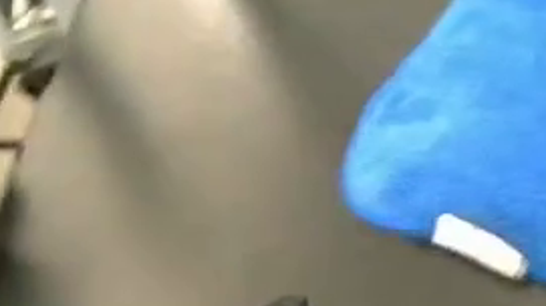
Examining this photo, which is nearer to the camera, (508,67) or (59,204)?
(508,67)

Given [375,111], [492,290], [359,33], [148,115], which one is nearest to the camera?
[492,290]

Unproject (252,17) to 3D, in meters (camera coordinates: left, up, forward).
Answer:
(0.009, 0.073, 0.369)

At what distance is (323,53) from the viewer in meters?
0.320

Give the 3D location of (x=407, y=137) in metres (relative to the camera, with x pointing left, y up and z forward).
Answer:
(-0.054, 0.006, 0.257)

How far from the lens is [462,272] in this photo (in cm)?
21.2

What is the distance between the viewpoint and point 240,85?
1.113 feet

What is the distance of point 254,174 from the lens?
29.4 cm

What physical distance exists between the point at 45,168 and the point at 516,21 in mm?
259

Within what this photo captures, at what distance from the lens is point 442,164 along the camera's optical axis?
239 millimetres

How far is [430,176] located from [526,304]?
0.064 m

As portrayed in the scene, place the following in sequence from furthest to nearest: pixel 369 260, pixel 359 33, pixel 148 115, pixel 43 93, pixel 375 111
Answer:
pixel 43 93, pixel 148 115, pixel 359 33, pixel 375 111, pixel 369 260

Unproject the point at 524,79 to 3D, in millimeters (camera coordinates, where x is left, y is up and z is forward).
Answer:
(-97, 29, 243)

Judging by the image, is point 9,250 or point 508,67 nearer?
point 508,67

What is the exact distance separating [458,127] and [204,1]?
0.679 feet

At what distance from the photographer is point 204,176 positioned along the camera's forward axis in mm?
312

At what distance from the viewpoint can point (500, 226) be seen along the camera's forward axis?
0.212m

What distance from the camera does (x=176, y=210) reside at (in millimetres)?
307

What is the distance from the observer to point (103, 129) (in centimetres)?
37.7

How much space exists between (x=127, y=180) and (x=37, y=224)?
56 millimetres

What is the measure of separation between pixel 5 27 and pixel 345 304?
1.463 m

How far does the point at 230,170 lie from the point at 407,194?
0.308 feet

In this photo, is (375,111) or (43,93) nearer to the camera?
(375,111)
